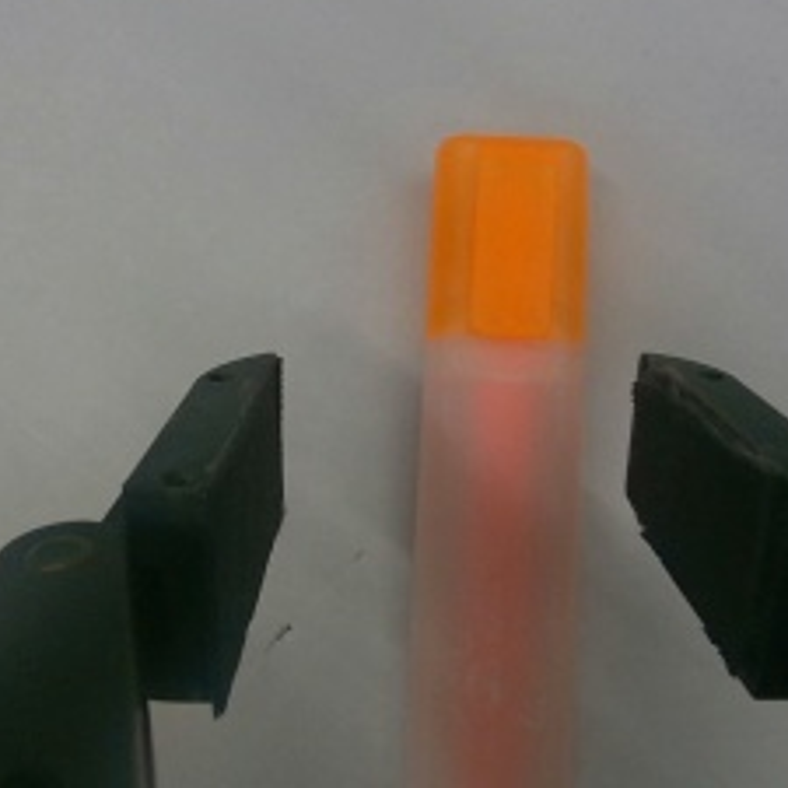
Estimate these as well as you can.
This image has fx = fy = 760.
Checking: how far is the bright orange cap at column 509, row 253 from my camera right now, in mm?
Roughly 125 mm.

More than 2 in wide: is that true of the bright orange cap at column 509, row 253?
Nope.

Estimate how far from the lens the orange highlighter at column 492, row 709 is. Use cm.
Roughly 11.4 cm.

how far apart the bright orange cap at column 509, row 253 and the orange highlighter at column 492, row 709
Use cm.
Roughly 7.1 cm.

